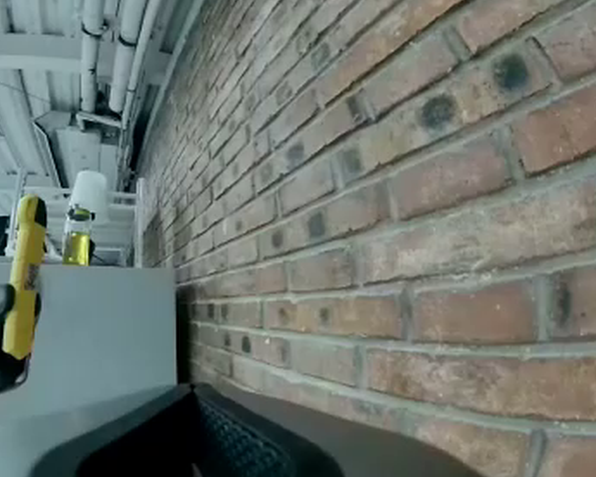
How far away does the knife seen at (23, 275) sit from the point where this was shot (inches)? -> About 5.1 inches.
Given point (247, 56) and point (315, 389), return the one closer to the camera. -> Point (315, 389).
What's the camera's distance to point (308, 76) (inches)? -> About 15.2 inches.
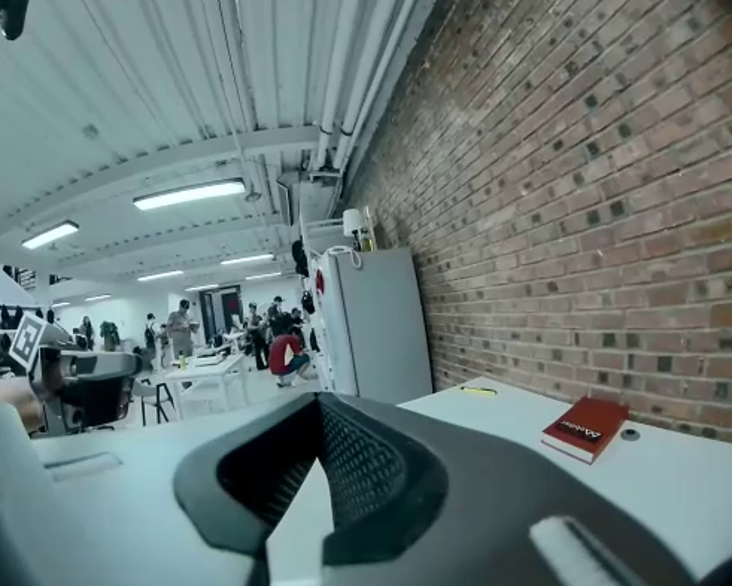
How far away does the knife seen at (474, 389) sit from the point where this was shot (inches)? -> About 37.8 inches.
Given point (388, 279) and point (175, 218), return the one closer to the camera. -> Point (388, 279).
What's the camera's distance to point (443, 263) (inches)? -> About 49.7 inches.
